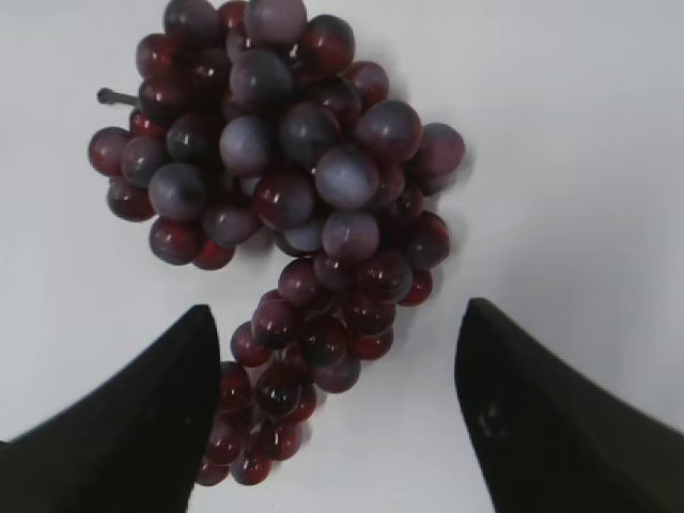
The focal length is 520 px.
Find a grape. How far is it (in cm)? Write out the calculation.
Pixel: (288, 203)
Opposite edges: (275, 174), (293, 228)
Size in the image = √((293 - 275)² + (228 - 174)²) = 57 px
Real size ≈ 1.7 cm
Distance = focal length · real size / size in the image = 520 · 1.7 / 57 = 15.5 cm
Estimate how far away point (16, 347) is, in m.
0.244
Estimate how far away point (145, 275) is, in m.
0.229
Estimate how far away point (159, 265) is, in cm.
22.7
